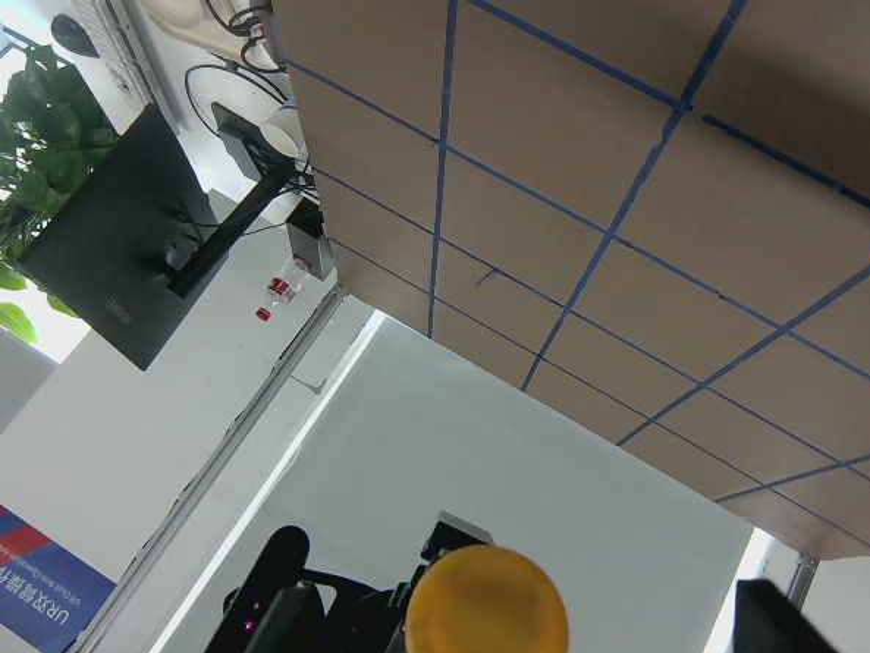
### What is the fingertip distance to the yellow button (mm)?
20 mm

